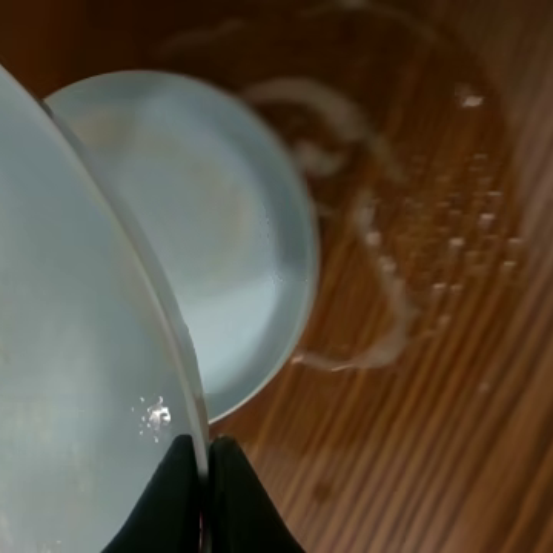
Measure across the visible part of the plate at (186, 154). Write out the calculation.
Physical size ≈ 16.3 cm
Edge pixels: (137, 70), (287, 358)
Size in the image = √((287 - 137)² + (358 - 70)²) = 325 px
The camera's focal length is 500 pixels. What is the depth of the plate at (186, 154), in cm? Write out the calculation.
Depth = focal length × physical size / size in the image = 500 × 16.3 / 325 = 25.1 cm
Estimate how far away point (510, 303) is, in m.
0.23
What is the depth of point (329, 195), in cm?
24.2
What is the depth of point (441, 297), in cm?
23.5
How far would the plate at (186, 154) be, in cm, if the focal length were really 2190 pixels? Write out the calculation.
Depth = focal length × physical size / size in the image = 2190 × 16.3 / 325 = 109.8 cm
